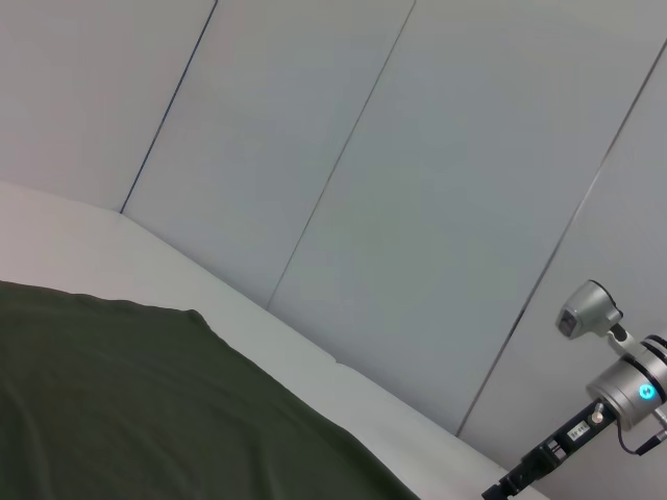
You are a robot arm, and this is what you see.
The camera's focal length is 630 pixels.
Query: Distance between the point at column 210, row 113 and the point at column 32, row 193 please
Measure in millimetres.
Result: 346
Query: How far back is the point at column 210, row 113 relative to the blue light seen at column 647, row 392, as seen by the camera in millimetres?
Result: 650
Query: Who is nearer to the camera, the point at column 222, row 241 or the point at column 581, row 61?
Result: point at column 581, row 61
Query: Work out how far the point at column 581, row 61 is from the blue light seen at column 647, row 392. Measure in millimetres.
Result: 554
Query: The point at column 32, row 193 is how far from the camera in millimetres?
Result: 1058
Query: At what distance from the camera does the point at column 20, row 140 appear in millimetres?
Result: 1029
